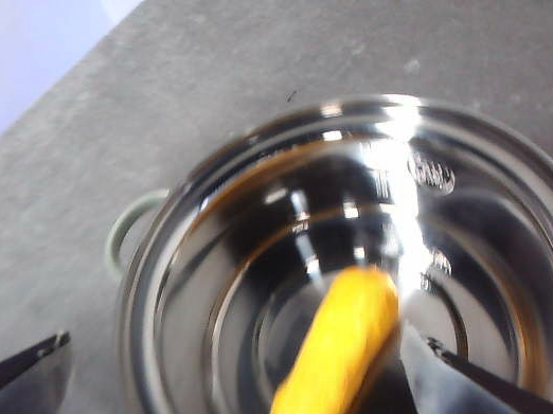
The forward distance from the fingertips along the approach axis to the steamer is 17.1 centimetres.
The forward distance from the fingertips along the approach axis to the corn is 10.5 centimetres.
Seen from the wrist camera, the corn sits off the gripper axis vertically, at 8.2 centimetres down.
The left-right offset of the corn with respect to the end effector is 5.1 centimetres to the right.
